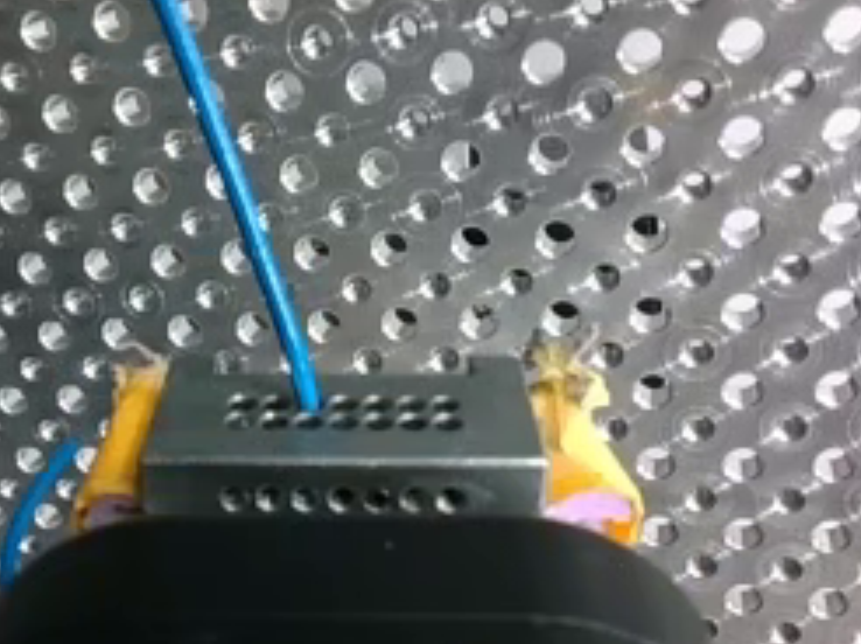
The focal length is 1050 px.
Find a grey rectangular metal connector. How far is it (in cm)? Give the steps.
Pixel: (418, 446)
Edges: (148, 437), (537, 437)
Size in pixels = 537 - 148 = 389 px
Physical size ≈ 4.1 cm
Distance = focal length × physical size / size in pixels = 1050 × 4.1 / 389 = 11.1 cm
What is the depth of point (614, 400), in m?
0.284
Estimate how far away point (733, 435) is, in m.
0.279
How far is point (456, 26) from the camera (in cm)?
25.5
